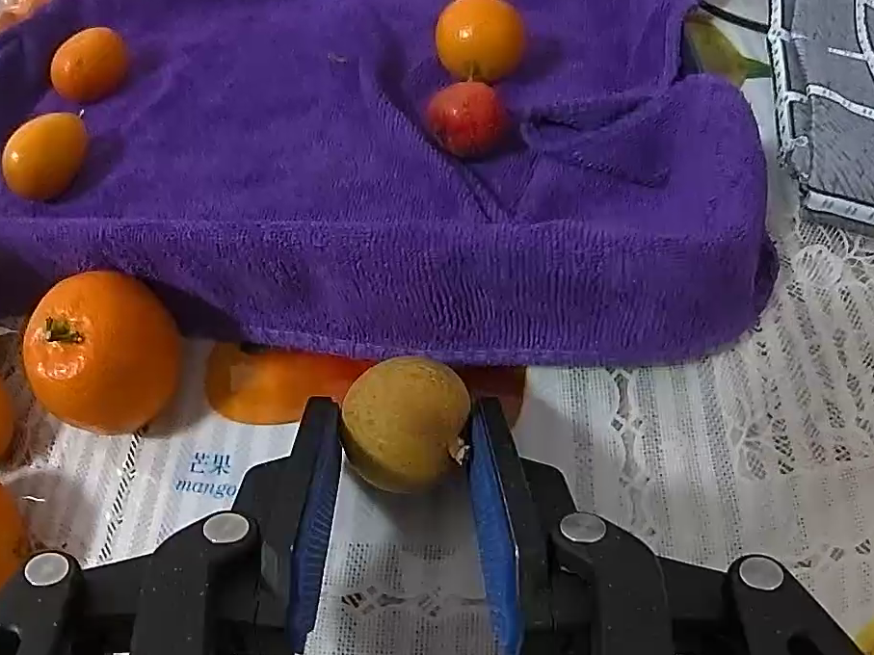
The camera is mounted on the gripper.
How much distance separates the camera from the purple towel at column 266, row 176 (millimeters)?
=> 192 millimeters.
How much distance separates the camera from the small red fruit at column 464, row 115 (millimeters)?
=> 166 millimeters.
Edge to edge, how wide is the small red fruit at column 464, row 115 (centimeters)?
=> 2.2 centimeters.
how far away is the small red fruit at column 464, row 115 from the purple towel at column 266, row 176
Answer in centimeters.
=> 6.9 centimeters.
